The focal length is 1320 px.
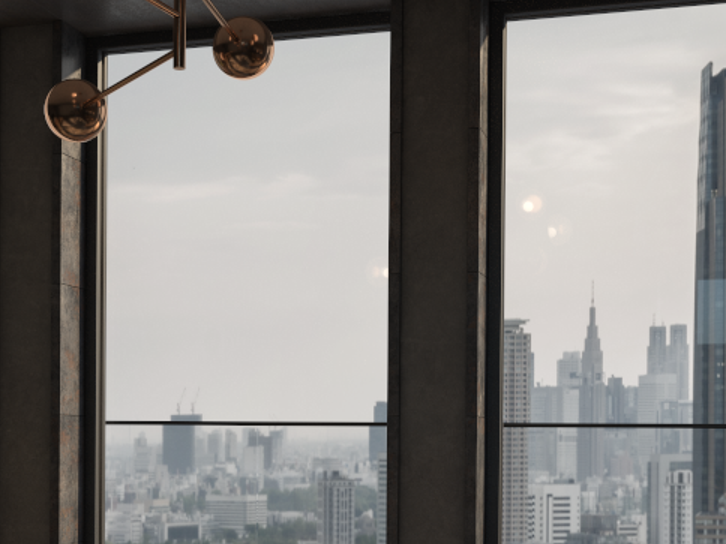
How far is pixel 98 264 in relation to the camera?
6.29 meters

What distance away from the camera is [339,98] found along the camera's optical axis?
613cm

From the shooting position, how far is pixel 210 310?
616cm

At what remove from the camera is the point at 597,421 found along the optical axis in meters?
5.68

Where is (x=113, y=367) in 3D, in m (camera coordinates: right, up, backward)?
(-1.19, -0.45, -6.24)

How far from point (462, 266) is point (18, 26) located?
94.0 inches

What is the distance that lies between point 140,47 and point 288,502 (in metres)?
2.26

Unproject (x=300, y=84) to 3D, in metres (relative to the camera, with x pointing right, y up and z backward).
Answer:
(-0.29, 0.84, -6.18)

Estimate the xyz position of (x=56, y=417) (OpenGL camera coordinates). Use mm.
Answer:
(-1402, -659, -5958)

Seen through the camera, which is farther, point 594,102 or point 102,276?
point 102,276

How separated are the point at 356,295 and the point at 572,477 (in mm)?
1248

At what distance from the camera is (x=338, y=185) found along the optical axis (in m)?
6.08

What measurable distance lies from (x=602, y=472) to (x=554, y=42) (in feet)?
6.09

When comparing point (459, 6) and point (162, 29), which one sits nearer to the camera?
point (459, 6)

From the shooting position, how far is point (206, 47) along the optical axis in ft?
20.7

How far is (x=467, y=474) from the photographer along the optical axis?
5485 millimetres

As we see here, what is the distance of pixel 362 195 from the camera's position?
605 cm

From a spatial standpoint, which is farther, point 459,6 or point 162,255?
point 162,255

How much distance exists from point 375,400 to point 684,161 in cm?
165

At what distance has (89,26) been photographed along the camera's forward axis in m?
6.27

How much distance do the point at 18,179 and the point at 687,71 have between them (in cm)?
300
